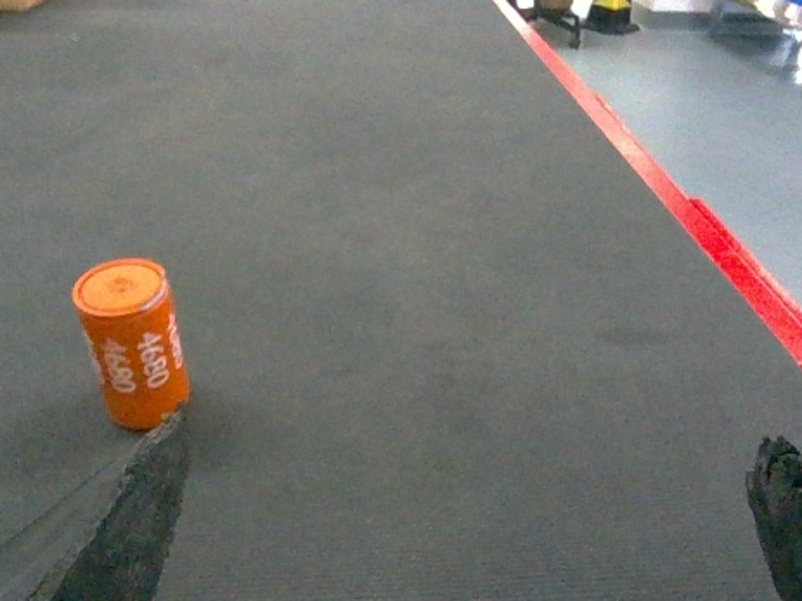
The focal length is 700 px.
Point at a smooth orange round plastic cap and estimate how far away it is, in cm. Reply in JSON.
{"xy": [125, 286], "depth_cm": 33.8}
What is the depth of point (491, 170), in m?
0.66
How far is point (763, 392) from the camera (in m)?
0.41
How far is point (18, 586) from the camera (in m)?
0.07
